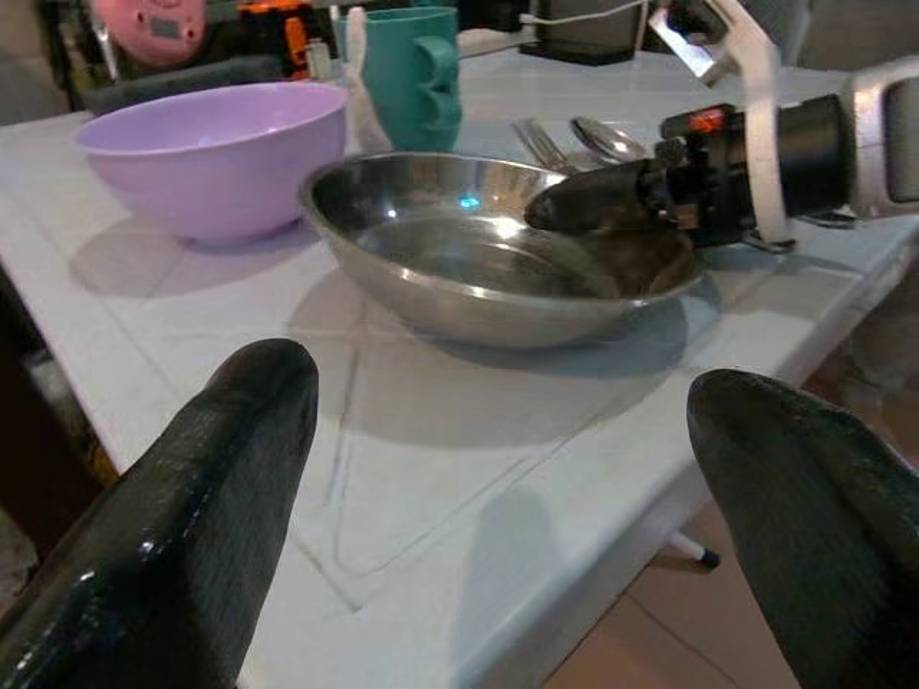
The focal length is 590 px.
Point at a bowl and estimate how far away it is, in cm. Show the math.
Pixel: (206, 164)
Edges: (107, 184), (343, 145)
Apparent size = sqrt((343 - 107)**2 + (184 - 145)**2) = 239 px
Actual size ~ 11.9 cm
Depth = focal length * actual size / apparent size = 590 * 11.9 / 239 = 29.4 cm
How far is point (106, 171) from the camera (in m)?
0.284
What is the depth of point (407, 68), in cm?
35.8
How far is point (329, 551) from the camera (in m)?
0.156
